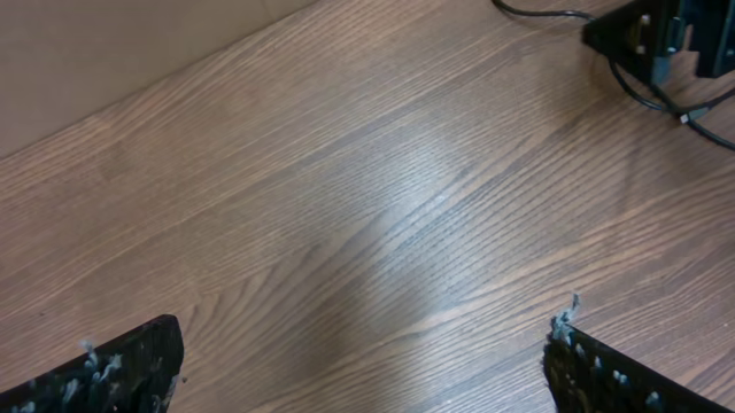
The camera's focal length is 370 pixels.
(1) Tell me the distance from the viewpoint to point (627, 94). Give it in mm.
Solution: Somewhere near 405 mm.
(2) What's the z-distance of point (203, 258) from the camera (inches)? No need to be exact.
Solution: Around 16 in.
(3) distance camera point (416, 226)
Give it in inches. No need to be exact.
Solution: 16 in or so.
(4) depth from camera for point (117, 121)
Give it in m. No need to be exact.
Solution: Somewhere near 0.43 m.
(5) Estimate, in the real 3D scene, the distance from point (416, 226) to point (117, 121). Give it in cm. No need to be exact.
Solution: Roughly 36 cm.
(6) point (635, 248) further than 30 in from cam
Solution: No
